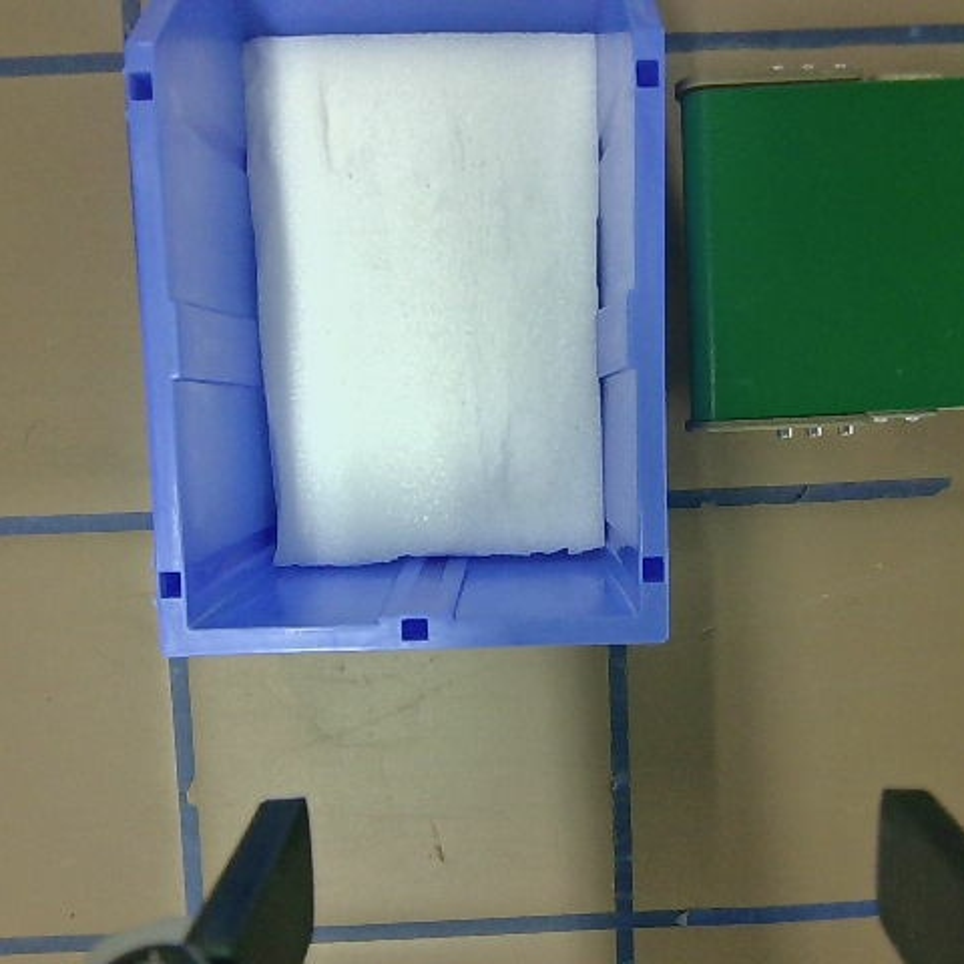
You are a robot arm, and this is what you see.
gripper to the white foam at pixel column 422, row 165 move?? left right up down fwd back
A: 61 millimeters right, 180 millimeters up, 319 millimeters forward
B: 61 millimeters left, 180 millimeters down, 319 millimeters forward
C: 61 millimeters right, 180 millimeters down, 319 millimeters forward
D: 61 millimeters left, 180 millimeters up, 319 millimeters forward
Answer:
D
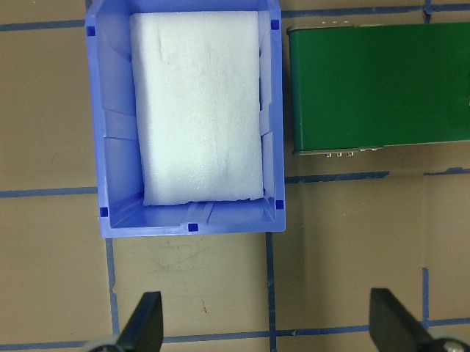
gripper to the white foam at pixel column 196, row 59 move?? left right up down fwd back
A: 70 millimeters right, 182 millimeters up, 322 millimeters forward
B: 70 millimeters right, 182 millimeters down, 322 millimeters forward
C: 70 millimeters left, 182 millimeters up, 322 millimeters forward
D: 70 millimeters left, 182 millimeters down, 322 millimeters forward
Answer:
C
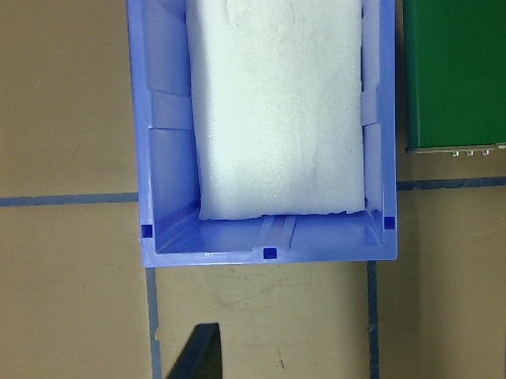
gripper to the white foam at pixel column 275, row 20 move?? left right up down fwd back
A: 63 millimeters right, 166 millimeters down, 322 millimeters forward
B: 63 millimeters right, 166 millimeters up, 322 millimeters forward
C: 63 millimeters left, 166 millimeters up, 322 millimeters forward
D: 63 millimeters left, 166 millimeters down, 322 millimeters forward
Answer:
C
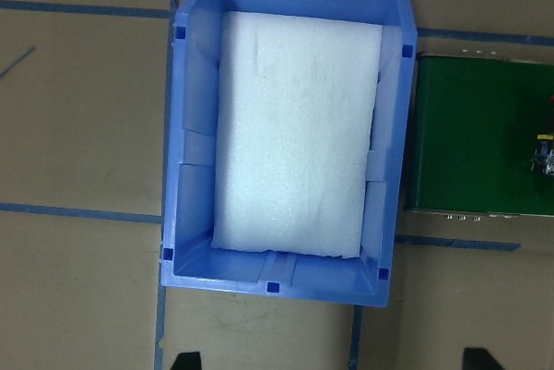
gripper to the white foam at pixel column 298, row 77 move?? left right up down fwd back
A: 12 millimeters left, 164 millimeters down, 325 millimeters forward
B: 12 millimeters left, 164 millimeters up, 325 millimeters forward
Answer:
B
